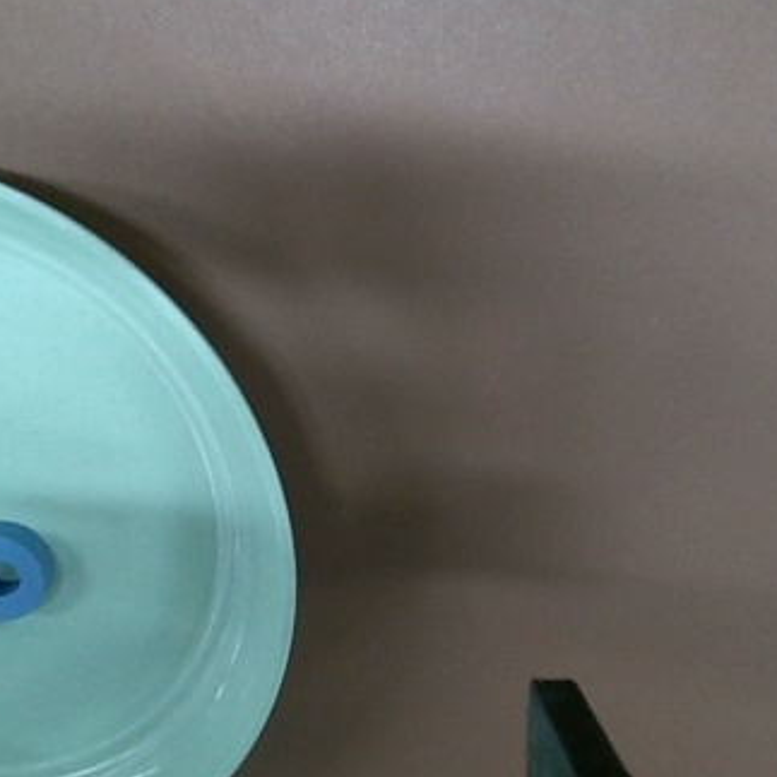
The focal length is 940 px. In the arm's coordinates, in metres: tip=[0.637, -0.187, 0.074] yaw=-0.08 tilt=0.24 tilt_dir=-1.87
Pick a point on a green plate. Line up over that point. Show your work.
Green plate: at (224, 482)
Going straight down, the gripper lands at: (281, 550)
Error right in the picture ≈ -0.015 m
Error up in the picture ≈ 0.011 m
Picture right, in the arm's axes = (cos(yaw), sin(yaw)) = (cos(-0.08), sin(-0.08)) = (0.997, -0.080)
Picture up, in the arm's axes = (-sin(yaw), cos(yaw)) = (0.080, 0.997)
Move = error right · picture right + error up · picture up = -0.015 · (0.997, -0.080) + 0.011 · (0.080, 0.997) = (-0.014, 0.012) m
New position = tip + move = (0.637, -0.187) + (-0.014, 0.012) = (0.623, -0.175) m
Distance to move = √((-0.014)² + 0.012²) = 0.018 m
Lined up before the move (within 0.02 m)? 0.018 < 0.02, so yes
